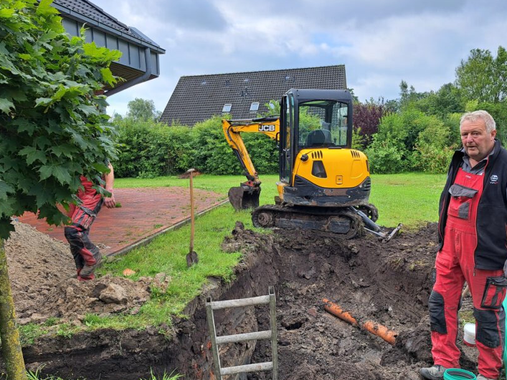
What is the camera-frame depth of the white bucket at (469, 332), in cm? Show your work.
Edges: (469, 322), (469, 345)
True size across the view ≈ 22.4 cm
Size in the image = 345 - 322 = 23 px
Focal length ≈ 400 px
Depth = focal length * true size / size in the image = 400 * 22.4 / 23 = 389.6 cm
